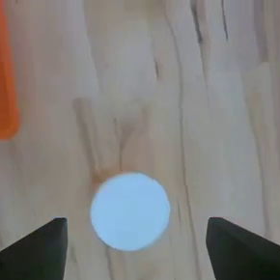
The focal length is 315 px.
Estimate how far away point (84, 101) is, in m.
0.23
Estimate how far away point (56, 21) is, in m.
0.22
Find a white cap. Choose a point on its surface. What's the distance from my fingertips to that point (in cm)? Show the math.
Where the fingertips would meet: at (139, 229), depth ~ 10.9 cm
White cap: at (129, 211), depth ~ 17.6 cm
Forward = object depth - fingertip depth = 17.6 - 10.9 = 6.7 cm
Right of the fingertips ~ 0.1 cm
Down from the fingertips ~ 0.2 cm
Distance = sqrt(forward**2 + right**2 + down**2) = sqrt(6.7**2 + 0.1**2 + 0.2**2) = 6.7 cm
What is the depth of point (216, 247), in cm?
9.7
